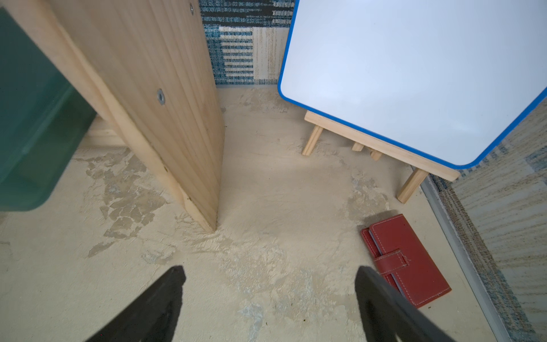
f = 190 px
What's the camera's distance to point (x=195, y=14)? Round it. Write numbers in words.
Answer:
twenty-two centimetres
What's the camera's distance to point (x=181, y=101)? Round it. Write numbers in words.
Answer:
seventeen centimetres
What's the camera's distance to point (x=268, y=136)? Round it. Write numbers in words.
Answer:
thirty-nine centimetres
